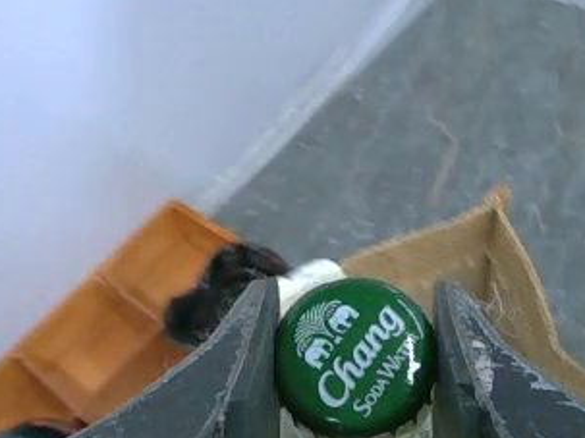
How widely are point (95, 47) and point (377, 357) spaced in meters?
0.483

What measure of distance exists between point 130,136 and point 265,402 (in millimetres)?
541

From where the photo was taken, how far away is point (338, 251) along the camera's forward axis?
0.631 m

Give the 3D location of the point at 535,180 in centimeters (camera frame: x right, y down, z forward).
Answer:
(20.6, -3.3, 62.1)

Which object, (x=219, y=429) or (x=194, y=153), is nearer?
(x=219, y=429)

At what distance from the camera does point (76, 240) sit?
612mm

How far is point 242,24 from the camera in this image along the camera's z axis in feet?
2.143

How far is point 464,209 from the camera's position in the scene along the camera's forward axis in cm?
62.2

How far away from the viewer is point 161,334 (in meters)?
0.565

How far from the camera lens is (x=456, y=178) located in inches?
25.40

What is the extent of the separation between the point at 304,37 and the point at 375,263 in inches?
18.23

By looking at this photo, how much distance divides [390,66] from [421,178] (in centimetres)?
15.6

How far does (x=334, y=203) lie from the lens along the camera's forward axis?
0.664 m

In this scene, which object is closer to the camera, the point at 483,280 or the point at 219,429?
the point at 219,429

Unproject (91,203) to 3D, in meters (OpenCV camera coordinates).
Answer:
(-0.155, -0.013, 0.608)

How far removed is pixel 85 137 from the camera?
0.581m

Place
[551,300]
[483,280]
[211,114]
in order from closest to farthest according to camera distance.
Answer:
[483,280] → [551,300] → [211,114]
